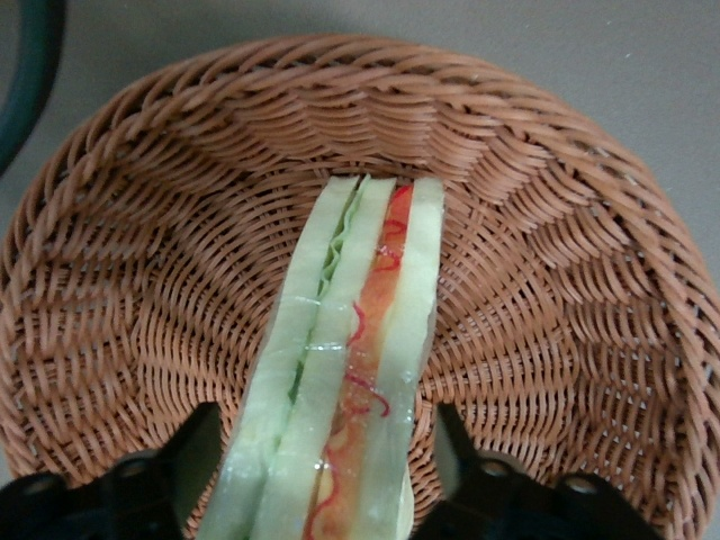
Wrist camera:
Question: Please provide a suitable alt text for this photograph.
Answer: A plastic-wrapped sandwich rests in a round woven basket between two gripper jaws.

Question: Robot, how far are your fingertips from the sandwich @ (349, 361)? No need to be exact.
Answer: 5 cm.

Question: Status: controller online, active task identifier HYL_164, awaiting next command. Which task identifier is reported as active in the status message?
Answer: HYL_164

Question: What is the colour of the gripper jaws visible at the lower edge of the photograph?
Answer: Black

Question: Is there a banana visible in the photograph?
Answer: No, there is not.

